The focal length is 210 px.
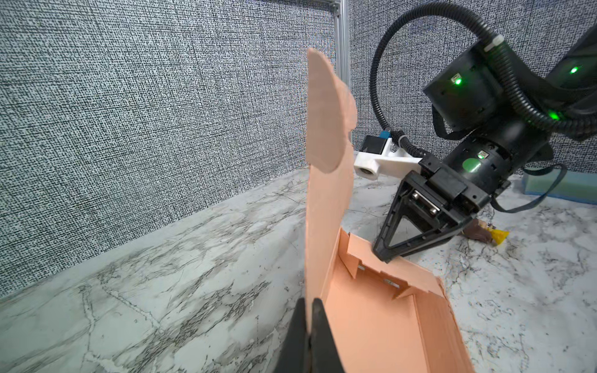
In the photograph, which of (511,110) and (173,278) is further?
(173,278)

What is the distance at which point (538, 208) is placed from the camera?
34.3cm

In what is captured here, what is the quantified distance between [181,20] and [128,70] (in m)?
0.154

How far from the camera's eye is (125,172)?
1.519 feet

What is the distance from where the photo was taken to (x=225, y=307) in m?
0.270

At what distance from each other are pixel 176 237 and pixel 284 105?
46.9cm

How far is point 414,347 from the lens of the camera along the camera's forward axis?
0.589 feet

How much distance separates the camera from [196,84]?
514 mm

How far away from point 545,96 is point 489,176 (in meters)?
0.073

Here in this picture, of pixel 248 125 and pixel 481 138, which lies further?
pixel 248 125

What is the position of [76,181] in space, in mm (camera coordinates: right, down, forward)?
(-426, -9, 419)

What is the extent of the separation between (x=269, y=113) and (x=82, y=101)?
40.3 centimetres

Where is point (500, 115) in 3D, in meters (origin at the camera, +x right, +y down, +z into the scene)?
(0.203, -0.067, 0.203)

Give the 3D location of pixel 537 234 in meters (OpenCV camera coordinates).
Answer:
(0.353, 0.066, 0.295)

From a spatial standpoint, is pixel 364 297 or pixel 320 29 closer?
pixel 364 297

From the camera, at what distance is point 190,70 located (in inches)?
19.68

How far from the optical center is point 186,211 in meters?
0.548

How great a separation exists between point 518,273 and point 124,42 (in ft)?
2.382

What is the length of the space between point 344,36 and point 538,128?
70.7cm

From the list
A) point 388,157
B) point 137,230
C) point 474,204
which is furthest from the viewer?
point 137,230

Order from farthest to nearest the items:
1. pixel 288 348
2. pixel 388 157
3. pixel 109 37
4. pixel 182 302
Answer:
pixel 109 37, pixel 182 302, pixel 388 157, pixel 288 348

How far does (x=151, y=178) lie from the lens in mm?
494

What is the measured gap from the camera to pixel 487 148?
8.00 inches
